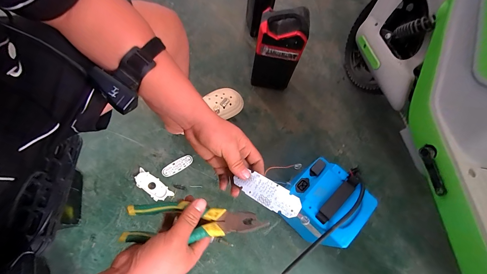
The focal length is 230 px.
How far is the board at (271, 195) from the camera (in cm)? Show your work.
Edges: (234, 176), (299, 212)
Actual span parallel to the image plane: about 11.0 cm
Span in pixels = sqrt((299 - 234)^2 + (212 - 176)^2) = 74 px
Depth = focal length * actual span / span in pixels = 230 * 11.0 / 74 = 34.2 cm
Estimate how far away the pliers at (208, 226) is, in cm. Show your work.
Edges: (119, 240), (269, 223)
Actual span parallel to the image plane: about 20.9 cm
Span in pixels = sqrt((269 - 119)^2 + (240 - 223)^2) = 151 px
Depth = focal length * actual span / span in pixels = 230 * 20.9 / 151 = 31.8 cm
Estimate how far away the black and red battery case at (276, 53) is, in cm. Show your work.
Edges: (287, 8), (275, 89)
Actual span parallel to the image plane: about 29.4 cm
Span in pixels = sqrt((287 - 275)^2 + (89 - 8)^2) = 82 px
Depth = focal length * actual span / span in pixels = 230 * 29.4 / 82 = 82.5 cm
